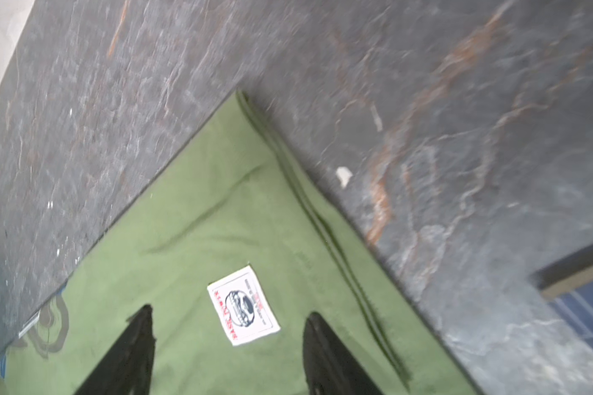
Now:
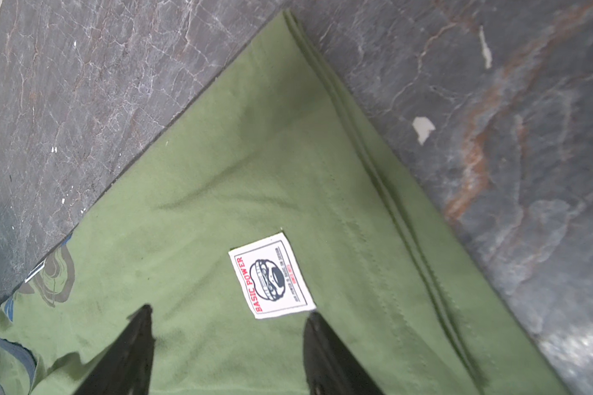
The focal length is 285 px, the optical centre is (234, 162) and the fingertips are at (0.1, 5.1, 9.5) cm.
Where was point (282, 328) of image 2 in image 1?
[255, 351]
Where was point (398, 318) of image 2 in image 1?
[342, 329]
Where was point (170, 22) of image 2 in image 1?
[152, 94]
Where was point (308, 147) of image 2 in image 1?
[262, 194]
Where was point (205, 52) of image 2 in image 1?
[181, 119]
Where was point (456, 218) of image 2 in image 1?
[374, 243]
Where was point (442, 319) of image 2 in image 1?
[371, 327]
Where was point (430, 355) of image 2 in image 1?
[367, 358]
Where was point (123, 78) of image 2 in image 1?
[113, 139]
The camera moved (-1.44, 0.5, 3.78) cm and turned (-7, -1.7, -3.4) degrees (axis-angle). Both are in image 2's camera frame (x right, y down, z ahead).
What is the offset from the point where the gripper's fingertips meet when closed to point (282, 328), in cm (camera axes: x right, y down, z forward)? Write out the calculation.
Same point in image 1: (255, 351)
Lens distortion: small
Without the rotation = (255, 351) rotated by (7, 1.7, 3.4) degrees = (252, 306)
Shift in x = 252 − 282 = -30 px
Pixels from centre = 252 − 234 = 18 px
Depth = (focal length × move right − pixels from centre × move ahead) ÷ shift = (285 × (-1.44) − 18 × 3.78) ÷ (-30) = (-410.4 − 68.04) ÷ (-30) = -478.44 ÷ (-30) = 15.9 cm
Right of the camera ≈ 2.7 cm
Down from the camera ≈ 8.7 cm
Offset = (right, down, depth) − fingertips = (2.7, 8.7, 15.9) − (0.1, 5.1, 9.5) = (2.6, 3.6, 6.4) cm
Between the fingers? no
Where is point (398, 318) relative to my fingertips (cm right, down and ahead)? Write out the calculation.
Same point in image 1: (342, 329)
Lens distortion: small
Without the rotation = (342, 329) rotated by (7, 1.7, 3.4) degrees = (336, 293)
Shift in x = 336 − 398 = -62 px
Pixels from centre = 336 − 234 = 102 px
Depth = (focal length × move right − pixels from centre × move ahead) ÷ shift = (285 × (-1.44) − 102 × 3.78) ÷ (-62) = (-410.4 − 385.56) ÷ (-62) = -795.96 ÷ (-62) = 12.8 cm
Right of the camera ≈ 7.4 cm
Down from the camera ≈ 6.6 cm
Offset = (right, down, depth) − fingertips = (7.4, 6.6, 12.8) − (0.1, 5.1, 9.5) = (7.3, 1.5, 3.3) cm
Between the fingers? no
